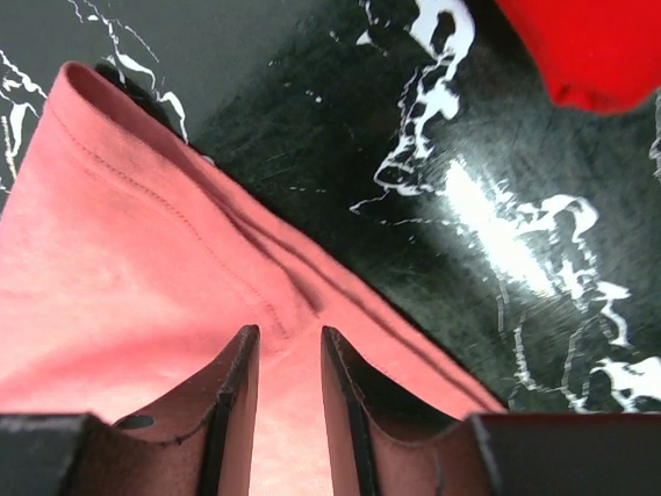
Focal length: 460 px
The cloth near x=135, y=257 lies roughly 7.1 centimeters from the fingertips.
